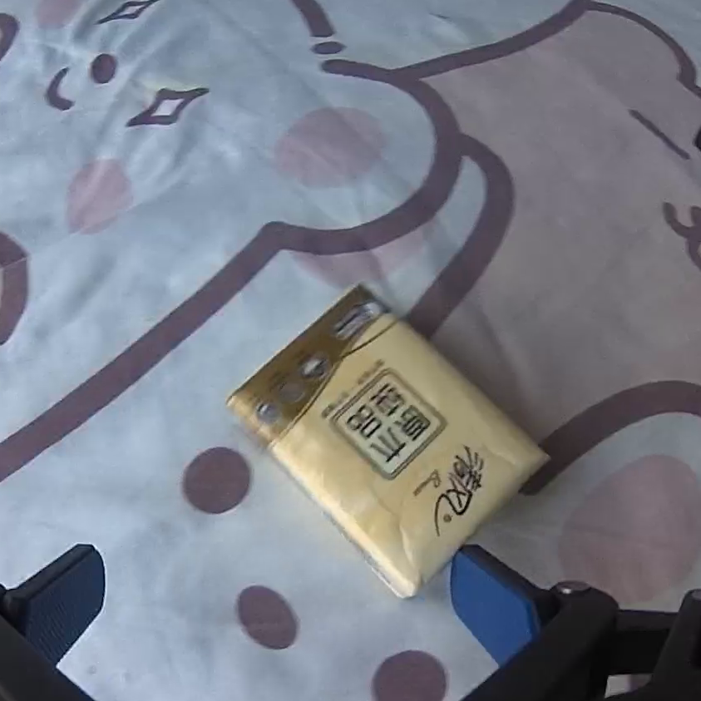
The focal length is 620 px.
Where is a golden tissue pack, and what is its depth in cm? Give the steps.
Position in the image: (387, 436)
Edges: (297, 338), (475, 529)
Apparent span = √((475 − 297)² + (529 − 338)²) = 261 px
True span ≈ 7.4 cm
Distance from the camera = focal length × true span / apparent span = 620 × 7.4 / 261 = 17.6 cm
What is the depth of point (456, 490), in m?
0.16
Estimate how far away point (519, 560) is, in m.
0.17
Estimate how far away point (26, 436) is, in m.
0.19
